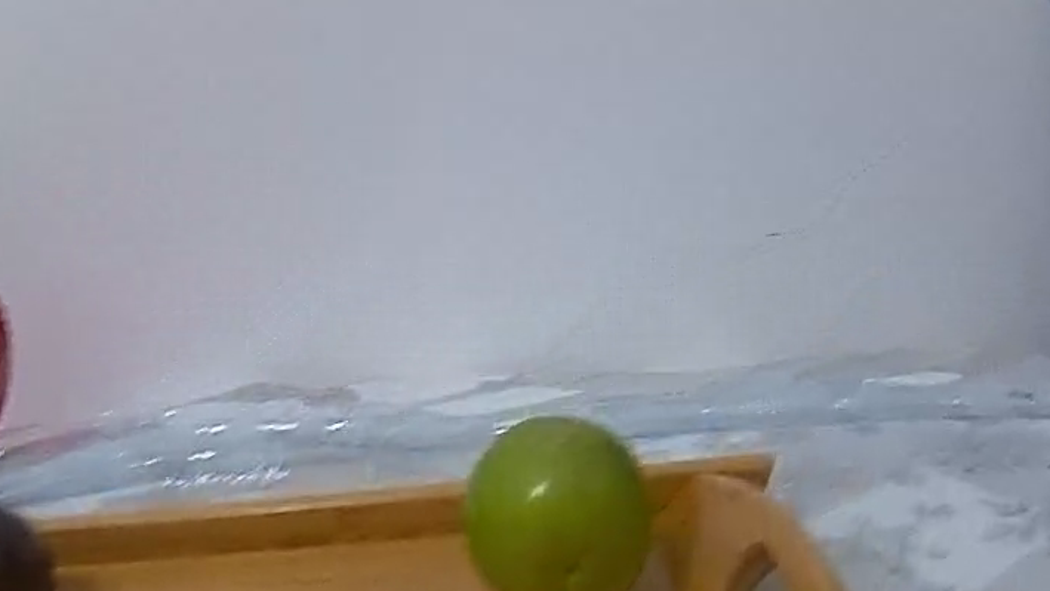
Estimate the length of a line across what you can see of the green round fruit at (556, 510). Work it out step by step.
Physical size ≈ 5.4 cm
Opposite edges: (465, 507), (648, 514)
Size in the image = √((648 - 465)² + (514 - 507)²) = 183 px
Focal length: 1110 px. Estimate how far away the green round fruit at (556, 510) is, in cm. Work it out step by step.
Depth = focal length · physical size / size in the image = 1110 · 5.4 / 183 = 32.8 cm
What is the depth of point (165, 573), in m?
0.40
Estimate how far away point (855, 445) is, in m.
0.47
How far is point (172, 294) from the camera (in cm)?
75.5
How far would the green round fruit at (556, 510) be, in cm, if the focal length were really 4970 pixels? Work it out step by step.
Depth = focal length · physical size / size in the image = 4970 · 5.4 / 183 = 146.7 cm
